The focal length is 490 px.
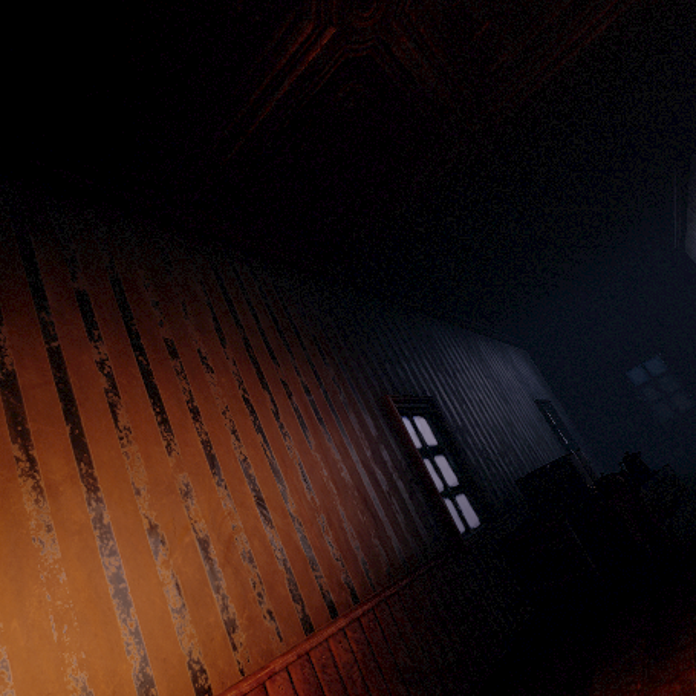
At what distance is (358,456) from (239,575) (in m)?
1.55

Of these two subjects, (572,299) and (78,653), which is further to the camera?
(572,299)

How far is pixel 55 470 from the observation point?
79.5 inches

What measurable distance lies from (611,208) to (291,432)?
6.47 m

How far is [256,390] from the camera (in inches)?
130

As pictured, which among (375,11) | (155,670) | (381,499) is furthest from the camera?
(381,499)

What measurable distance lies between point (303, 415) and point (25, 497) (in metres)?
1.90

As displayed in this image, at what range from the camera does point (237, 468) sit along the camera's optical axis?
2.76 metres

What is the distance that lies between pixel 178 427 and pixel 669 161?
7.43 metres

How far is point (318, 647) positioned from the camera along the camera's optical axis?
7.83 ft

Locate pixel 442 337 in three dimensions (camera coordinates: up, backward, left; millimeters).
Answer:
(122, -7293, -1418)

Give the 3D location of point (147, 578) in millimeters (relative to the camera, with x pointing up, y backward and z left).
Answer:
(-982, -2021, 843)

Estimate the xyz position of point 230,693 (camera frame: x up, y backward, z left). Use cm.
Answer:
(-143, -194, 49)

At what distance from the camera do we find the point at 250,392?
10.6 feet

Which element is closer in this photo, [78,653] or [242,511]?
[78,653]

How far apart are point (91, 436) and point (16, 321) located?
64cm

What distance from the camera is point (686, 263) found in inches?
409

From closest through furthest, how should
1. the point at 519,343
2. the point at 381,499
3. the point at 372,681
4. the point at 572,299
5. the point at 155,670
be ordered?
the point at 155,670
the point at 372,681
the point at 381,499
the point at 572,299
the point at 519,343

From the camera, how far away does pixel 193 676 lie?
75.4 inches

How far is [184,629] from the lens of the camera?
200 centimetres

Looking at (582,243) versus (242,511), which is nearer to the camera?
(242,511)

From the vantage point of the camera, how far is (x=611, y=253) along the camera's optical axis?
910 centimetres

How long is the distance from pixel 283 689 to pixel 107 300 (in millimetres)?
2188
